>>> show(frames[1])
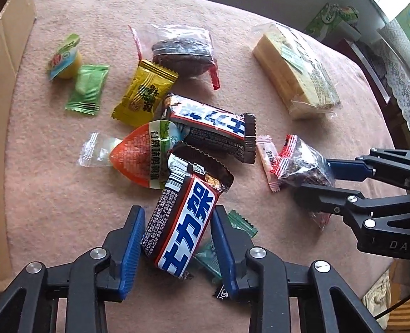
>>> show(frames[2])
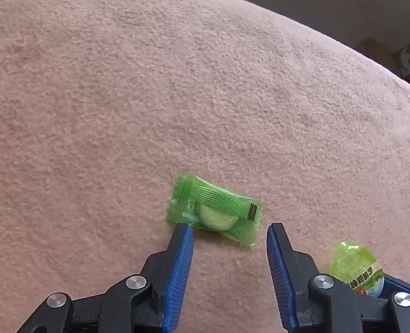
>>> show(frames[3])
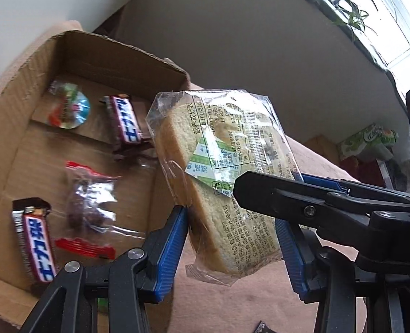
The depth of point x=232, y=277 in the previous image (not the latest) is 13 cm.
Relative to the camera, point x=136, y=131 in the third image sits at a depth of 22 cm.
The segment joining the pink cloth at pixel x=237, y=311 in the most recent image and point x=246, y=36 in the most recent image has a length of 71 cm.
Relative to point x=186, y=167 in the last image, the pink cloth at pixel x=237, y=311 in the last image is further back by 10 cm.
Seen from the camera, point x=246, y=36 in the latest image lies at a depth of 62 cm.
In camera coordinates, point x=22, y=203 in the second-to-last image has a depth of 10 cm.
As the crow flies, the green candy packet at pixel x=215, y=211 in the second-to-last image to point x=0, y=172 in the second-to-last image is 11 cm.
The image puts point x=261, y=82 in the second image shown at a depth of 16 cm.
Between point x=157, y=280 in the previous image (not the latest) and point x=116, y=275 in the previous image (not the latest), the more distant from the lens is point x=116, y=275 in the previous image (not the latest).
